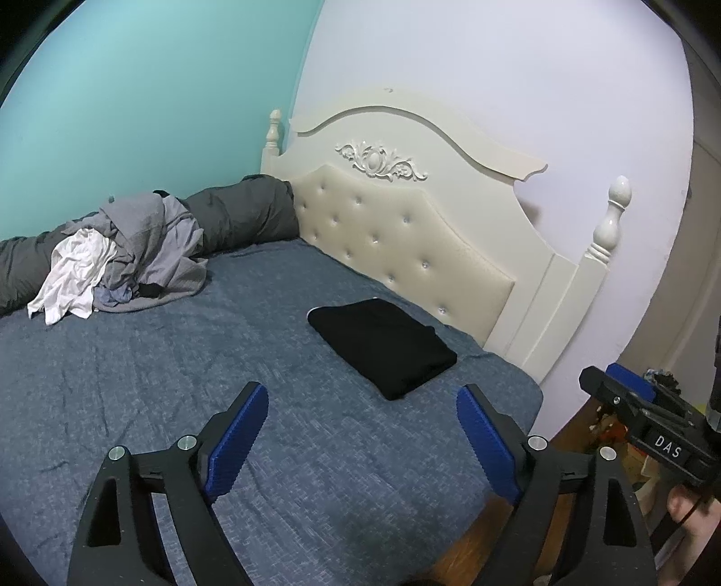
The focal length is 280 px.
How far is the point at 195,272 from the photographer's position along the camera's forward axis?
72.3cm

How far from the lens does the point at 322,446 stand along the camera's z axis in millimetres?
440

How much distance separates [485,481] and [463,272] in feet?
1.687

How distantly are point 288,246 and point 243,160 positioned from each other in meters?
0.575

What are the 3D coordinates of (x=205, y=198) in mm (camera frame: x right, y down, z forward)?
(-621, -437, 915)

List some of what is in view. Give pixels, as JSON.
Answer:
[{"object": "white garment", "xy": [77, 271]}]

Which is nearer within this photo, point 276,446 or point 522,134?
point 276,446

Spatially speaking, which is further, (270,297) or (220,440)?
(270,297)

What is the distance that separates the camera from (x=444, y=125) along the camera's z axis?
598 millimetres

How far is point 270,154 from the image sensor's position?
46.37 inches

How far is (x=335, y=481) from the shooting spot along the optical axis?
382 mm

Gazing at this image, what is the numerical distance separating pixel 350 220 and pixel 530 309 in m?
0.640

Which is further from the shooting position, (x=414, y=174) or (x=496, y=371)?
(x=414, y=174)

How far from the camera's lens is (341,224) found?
96.2 centimetres

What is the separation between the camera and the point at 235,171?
1.154m

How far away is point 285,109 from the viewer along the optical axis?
112.7cm

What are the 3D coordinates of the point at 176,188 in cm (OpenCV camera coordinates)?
(-85.0, -54.7, 97.6)

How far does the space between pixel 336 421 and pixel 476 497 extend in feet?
0.969
